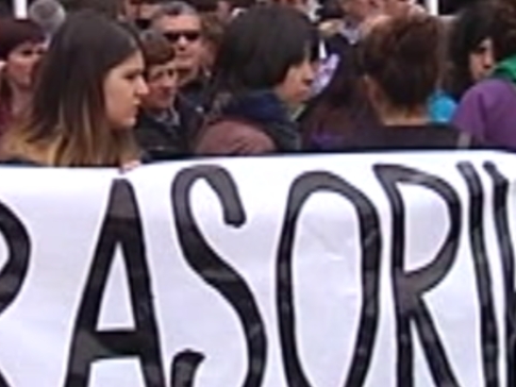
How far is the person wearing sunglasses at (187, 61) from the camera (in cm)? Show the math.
Edge pixels: (158, 9), (201, 108)
Real span ≈ 33.0 cm
Apparent span = √((201 - 158)² + (108 - 9)²) = 108 px
Focal length ≈ 1960 px
Distance = focal length × real span / apparent span = 1960 × 33.0 / 108 = 598.9 cm
